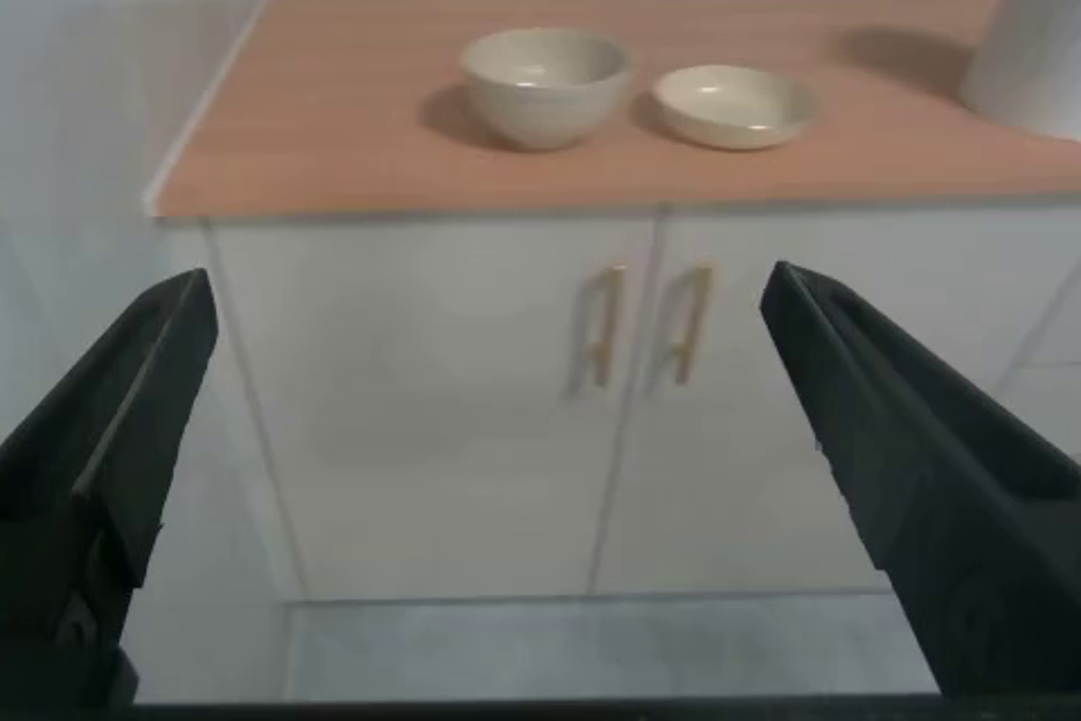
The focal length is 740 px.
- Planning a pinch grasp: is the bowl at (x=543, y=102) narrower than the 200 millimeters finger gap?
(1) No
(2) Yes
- (2)
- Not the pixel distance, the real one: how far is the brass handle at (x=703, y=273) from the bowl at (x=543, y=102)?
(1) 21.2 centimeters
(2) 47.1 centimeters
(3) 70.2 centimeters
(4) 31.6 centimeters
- (1)
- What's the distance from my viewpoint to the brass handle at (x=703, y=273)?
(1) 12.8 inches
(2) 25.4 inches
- (2)
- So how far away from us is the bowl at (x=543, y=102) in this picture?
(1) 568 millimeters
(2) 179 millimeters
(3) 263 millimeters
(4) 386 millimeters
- (1)
